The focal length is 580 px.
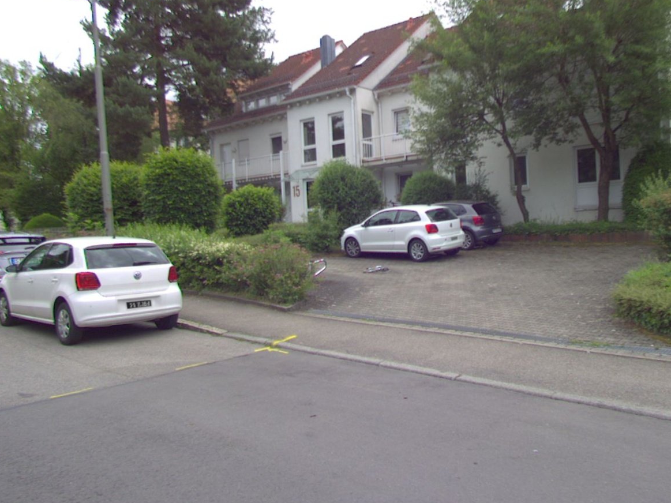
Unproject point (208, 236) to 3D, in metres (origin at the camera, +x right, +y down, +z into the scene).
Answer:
(-2.67, -0.32, 12.34)

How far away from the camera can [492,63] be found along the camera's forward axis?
16.6 metres

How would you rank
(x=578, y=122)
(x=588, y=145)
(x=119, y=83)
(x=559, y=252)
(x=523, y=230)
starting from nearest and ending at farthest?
1. (x=559, y=252)
2. (x=523, y=230)
3. (x=578, y=122)
4. (x=588, y=145)
5. (x=119, y=83)

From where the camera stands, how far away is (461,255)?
9.54m

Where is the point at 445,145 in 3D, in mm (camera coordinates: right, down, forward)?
(3990, -3756, 20522)

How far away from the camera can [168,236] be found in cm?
866

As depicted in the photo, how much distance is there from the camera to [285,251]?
1015 centimetres

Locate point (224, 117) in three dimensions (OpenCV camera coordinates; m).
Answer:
(-6.32, -7.41, 32.93)

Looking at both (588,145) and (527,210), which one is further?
(588,145)

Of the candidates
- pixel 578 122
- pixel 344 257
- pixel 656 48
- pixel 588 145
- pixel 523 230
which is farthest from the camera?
pixel 588 145

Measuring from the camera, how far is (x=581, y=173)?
18723mm

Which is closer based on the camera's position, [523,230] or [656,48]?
[523,230]

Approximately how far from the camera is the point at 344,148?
19.0 m

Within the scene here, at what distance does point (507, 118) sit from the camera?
57.5ft

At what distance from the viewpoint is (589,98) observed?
60.1 feet

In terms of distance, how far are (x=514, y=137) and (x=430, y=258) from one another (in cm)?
1275

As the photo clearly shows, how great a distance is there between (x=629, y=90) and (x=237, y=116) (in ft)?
70.0

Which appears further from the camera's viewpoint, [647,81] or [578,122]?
[578,122]

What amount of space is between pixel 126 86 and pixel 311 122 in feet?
27.9

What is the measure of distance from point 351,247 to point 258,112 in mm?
21334

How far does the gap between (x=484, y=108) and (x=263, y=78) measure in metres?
14.3

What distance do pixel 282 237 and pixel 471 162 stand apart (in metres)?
9.41

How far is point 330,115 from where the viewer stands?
25.7 metres
